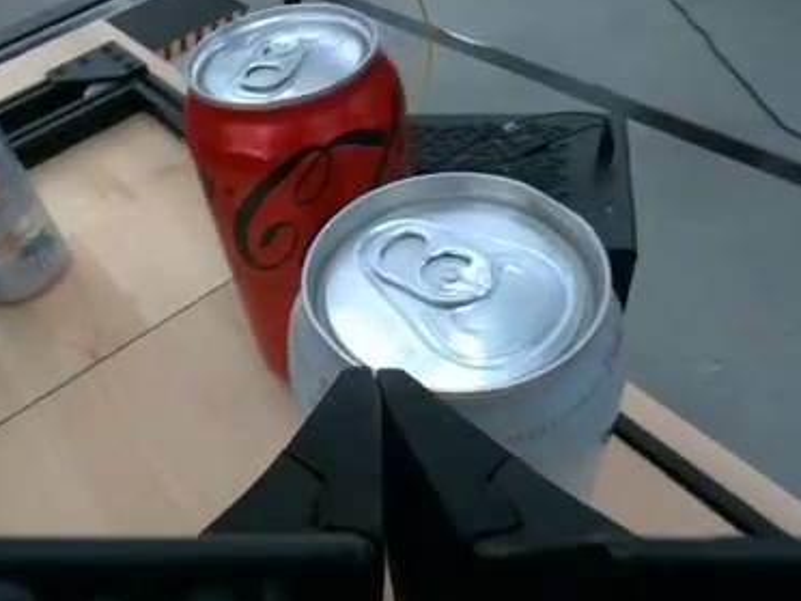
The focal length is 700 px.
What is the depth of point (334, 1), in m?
2.496
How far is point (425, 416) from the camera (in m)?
0.086
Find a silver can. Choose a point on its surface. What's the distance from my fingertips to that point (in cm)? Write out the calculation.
Where the fingertips would meet: pixel (378, 399), depth ≈ 10.9 cm
Silver can: pixel (457, 328), depth ≈ 12.5 cm
Ahead = object depth - fingertip depth = 12.5 - 10.9 = 1.6 cm
Right of the fingertips ≈ 1.6 cm
Down from the fingertips ≈ -1.0 cm
Distance = √(ahead² + right² + down²) = √(1.6² + 1.6² + (-1.0)²) = 2.5 cm
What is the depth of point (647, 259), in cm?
143.7
